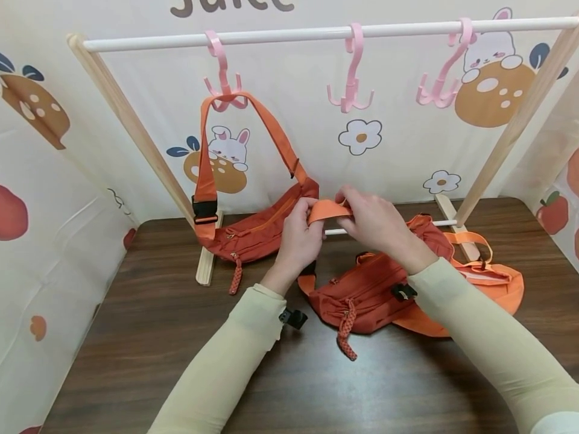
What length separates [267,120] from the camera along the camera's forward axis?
1.439ft

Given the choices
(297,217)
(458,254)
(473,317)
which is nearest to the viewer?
(473,317)

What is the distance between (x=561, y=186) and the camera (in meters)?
0.532

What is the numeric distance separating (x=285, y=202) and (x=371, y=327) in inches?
12.79

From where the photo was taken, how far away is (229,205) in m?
0.727

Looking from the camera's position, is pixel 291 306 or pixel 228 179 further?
pixel 228 179

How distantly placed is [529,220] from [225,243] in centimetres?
72.6

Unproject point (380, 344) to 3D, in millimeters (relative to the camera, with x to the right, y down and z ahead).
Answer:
(166, 258, 494)

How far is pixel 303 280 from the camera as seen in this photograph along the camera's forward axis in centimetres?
56.0

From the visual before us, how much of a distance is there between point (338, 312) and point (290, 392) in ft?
0.524

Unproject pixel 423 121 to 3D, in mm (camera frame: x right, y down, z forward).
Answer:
(259, -206, 517)

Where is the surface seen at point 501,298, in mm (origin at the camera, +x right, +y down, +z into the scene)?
(418, 179, 508)

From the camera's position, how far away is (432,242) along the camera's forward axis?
0.533m

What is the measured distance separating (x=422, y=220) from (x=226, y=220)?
1.634 feet

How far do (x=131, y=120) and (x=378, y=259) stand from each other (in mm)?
482

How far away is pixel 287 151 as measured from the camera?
0.508 meters

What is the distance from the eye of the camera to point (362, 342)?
49.8cm

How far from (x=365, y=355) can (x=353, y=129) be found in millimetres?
457

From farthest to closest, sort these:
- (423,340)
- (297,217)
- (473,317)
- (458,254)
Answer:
(458,254) > (423,340) > (297,217) > (473,317)

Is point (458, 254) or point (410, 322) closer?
point (410, 322)

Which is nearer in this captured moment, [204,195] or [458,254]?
[204,195]

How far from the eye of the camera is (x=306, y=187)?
1.893ft

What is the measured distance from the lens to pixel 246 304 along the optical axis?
0.411 metres
